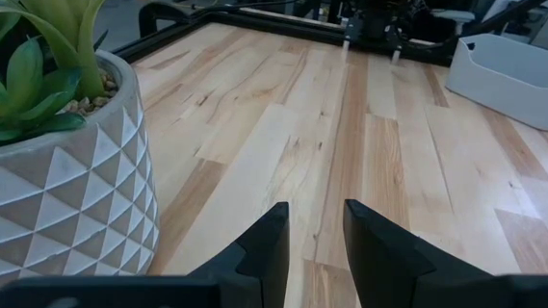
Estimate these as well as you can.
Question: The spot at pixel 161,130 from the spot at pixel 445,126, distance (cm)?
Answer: It's about 37.7 centimeters.

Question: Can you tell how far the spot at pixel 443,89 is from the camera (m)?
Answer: The depth is 0.544 meters.

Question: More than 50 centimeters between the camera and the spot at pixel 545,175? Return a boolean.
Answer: false

